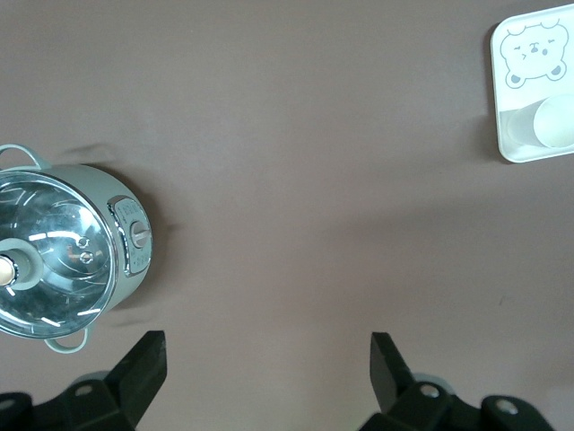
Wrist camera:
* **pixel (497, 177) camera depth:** 57.6 cm
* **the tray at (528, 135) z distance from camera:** 55.1 cm
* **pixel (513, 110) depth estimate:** 55.4 cm
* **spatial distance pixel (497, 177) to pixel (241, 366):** 56.1 cm
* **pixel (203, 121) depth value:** 57.1 cm
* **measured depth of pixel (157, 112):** 57.0 cm
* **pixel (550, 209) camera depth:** 58.3 cm
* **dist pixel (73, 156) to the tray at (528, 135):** 75.1 cm
